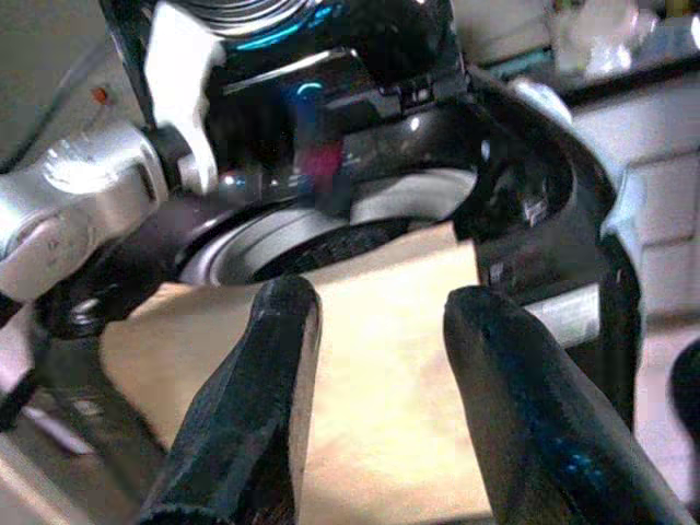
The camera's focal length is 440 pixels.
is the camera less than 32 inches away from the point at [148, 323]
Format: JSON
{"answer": true}

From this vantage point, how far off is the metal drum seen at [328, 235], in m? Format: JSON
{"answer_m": 0.824}

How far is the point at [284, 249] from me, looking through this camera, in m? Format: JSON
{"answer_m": 0.809}

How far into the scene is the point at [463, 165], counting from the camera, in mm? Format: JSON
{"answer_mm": 613}

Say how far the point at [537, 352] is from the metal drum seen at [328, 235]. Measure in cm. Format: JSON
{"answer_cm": 75.9}

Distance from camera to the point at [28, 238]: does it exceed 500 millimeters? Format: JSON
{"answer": false}

